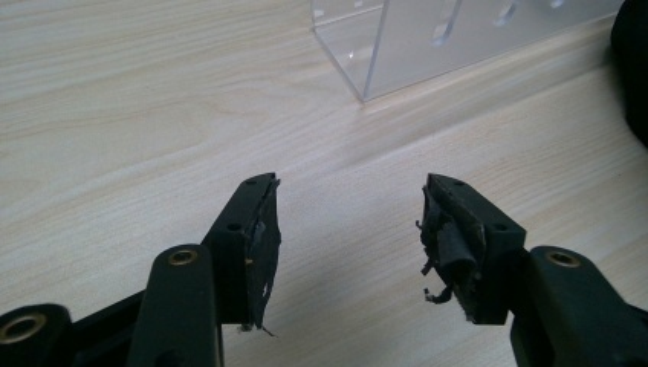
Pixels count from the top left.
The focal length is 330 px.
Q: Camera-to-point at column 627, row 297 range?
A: 0.15 m
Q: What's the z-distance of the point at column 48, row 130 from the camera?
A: 0.17 m
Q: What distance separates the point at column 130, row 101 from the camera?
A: 0.18 m
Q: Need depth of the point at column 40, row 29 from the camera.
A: 0.21 m
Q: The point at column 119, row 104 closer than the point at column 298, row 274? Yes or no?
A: no
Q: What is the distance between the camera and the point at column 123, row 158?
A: 0.17 m
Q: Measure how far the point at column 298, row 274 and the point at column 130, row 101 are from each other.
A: 0.13 m
